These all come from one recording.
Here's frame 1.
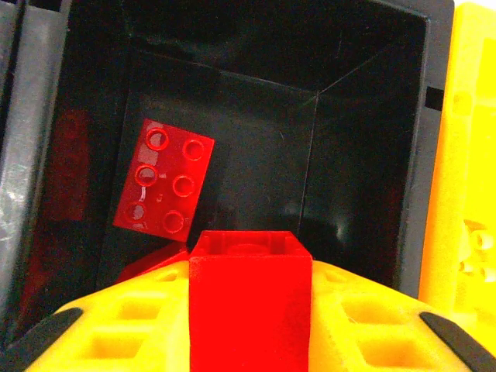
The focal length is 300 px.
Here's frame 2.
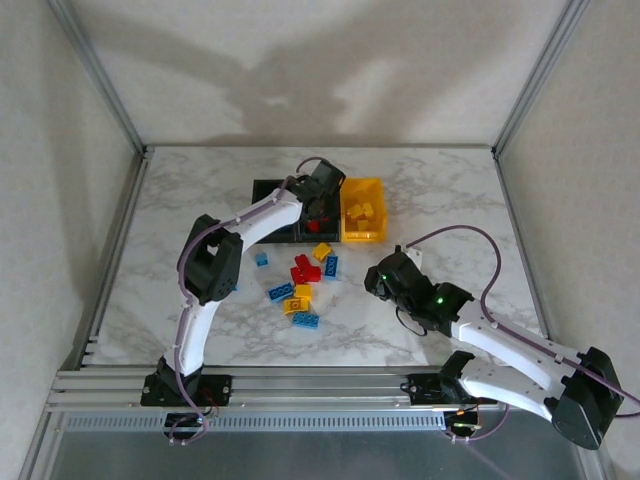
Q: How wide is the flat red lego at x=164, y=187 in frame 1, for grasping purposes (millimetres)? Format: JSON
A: {"result_mm": 31}
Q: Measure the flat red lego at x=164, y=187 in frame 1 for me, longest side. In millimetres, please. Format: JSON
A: {"result_mm": 47}
